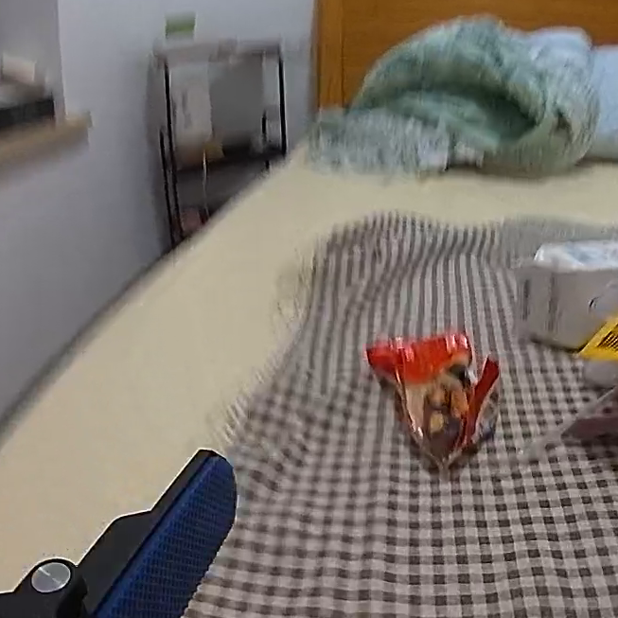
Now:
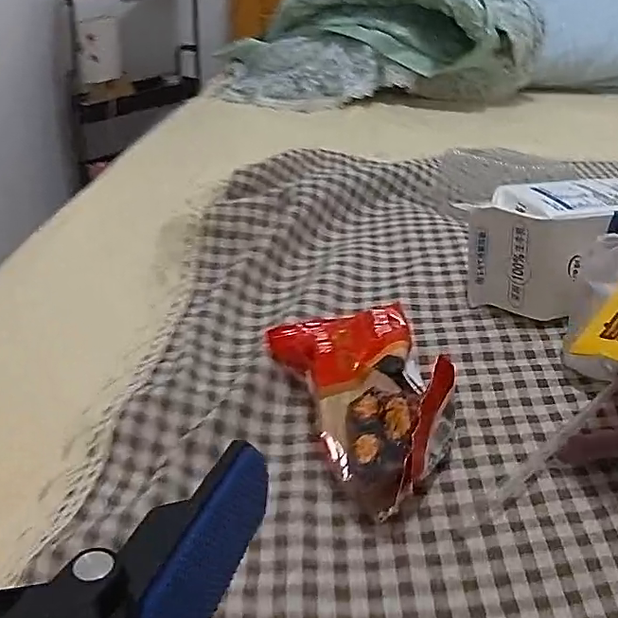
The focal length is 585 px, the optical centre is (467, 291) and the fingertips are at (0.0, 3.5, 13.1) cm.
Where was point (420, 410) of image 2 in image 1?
[473, 395]
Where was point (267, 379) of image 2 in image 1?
[365, 377]
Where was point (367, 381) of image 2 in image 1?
[439, 379]
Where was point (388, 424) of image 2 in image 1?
[452, 407]
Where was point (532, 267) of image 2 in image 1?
[562, 306]
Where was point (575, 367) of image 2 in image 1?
[592, 379]
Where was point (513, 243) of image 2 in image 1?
[549, 289]
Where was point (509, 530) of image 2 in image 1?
[531, 477]
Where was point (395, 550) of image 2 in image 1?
[452, 486]
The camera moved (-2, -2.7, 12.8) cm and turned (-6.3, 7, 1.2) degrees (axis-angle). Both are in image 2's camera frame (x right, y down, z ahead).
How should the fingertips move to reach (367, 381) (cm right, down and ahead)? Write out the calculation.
Same point in image 1: (439, 379)
Lens distortion: small
Without the rotation = (439, 379) rotated by (6.3, -7, -1.2) degrees = (368, 316)
Parallax in y = 316 - 381 = -65 px
Pixels from centre = 316 - 291 = 25 px
Depth = (focal length * move down - pixels from centre * move ahead) / parallax = (585 * (-2.7) - 25 * 12.8) / (-65) = (-1579.5 - 320) / (-65) = -1899.5 / (-65) = 29.2 cm
Right of the camera: about -5.1 cm
Down from the camera: about 4.6 cm
Offset = (right, down, depth) - fingertips = (-5.1, 4.6, 29.2) - (0.0, 3.5, 13.1) = (-5.1, 1.1, 16.1) cm
Between the fingers? no
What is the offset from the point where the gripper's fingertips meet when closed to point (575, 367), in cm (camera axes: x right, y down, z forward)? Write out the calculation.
Same point in image 1: (592, 379)
Lens distortion: small
Without the rotation = (592, 379) rotated by (6.3, -7, -1.2) degrees = (519, 311)
Parallax in x = 519 - 575 = -56 px
Pixels from centre = 519 - 467 = 52 px
Depth = (focal length * move right - pixels from centre * move ahead) / parallax = (585 * (-2) - 52 * 12.8) / (-56) = (-1170 - 665.6) / (-56) = -1835.6 / (-56) = 32.8 cm
Right of the camera: about 6.2 cm
Down from the camera: about 4.4 cm
Offset = (right, down, depth) - fingertips = (6.2, 4.4, 32.8) - (0.0, 3.5, 13.1) = (6.2, 0.9, 19.7) cm
Between the fingers? no
